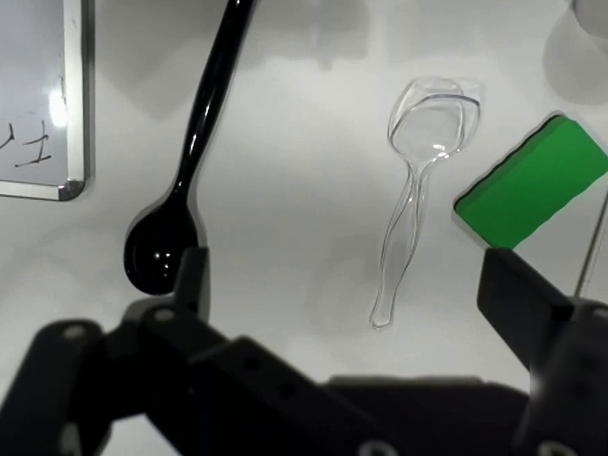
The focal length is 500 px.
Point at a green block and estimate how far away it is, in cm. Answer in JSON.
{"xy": [557, 163], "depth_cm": 37.0}
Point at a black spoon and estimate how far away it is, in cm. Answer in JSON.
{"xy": [164, 235], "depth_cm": 38.4}
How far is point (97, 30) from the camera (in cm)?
34.2
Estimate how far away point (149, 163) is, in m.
0.378
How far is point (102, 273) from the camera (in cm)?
41.3
